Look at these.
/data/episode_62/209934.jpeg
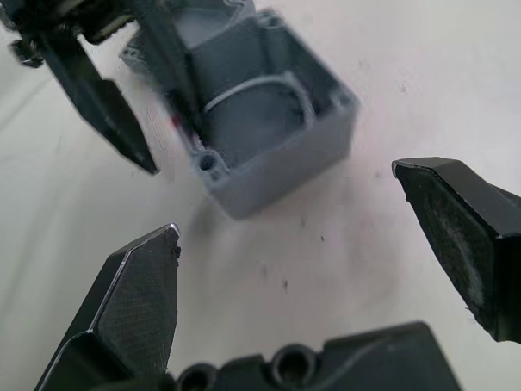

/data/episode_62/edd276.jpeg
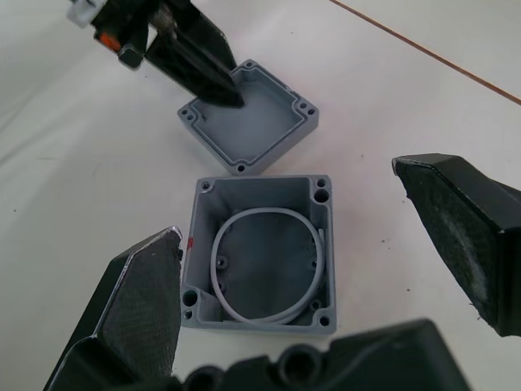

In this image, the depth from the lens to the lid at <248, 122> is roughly 22.8cm.
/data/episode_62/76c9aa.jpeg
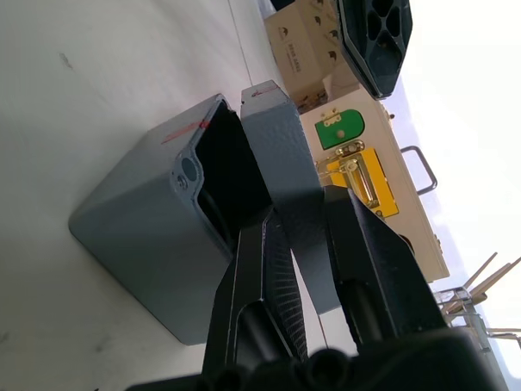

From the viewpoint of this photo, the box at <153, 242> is 9.8cm away.
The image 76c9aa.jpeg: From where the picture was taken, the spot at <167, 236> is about 9.7cm away.
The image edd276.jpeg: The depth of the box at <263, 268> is 18.2cm.
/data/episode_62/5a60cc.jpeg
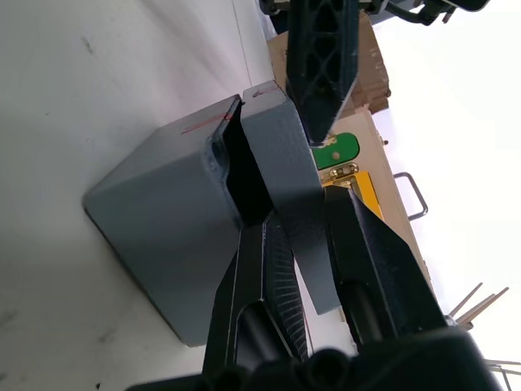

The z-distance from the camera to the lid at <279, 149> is 9.1cm.
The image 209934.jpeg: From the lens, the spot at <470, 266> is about 7.1cm away.
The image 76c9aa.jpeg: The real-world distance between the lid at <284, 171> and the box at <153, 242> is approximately 4.3cm.
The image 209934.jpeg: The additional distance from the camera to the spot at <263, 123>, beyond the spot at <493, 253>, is 10.8cm.
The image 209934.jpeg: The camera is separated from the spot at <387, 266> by 14.2cm.
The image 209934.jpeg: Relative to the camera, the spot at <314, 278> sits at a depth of 14.2cm.
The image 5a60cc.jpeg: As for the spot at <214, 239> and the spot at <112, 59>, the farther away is the spot at <112, 59>.
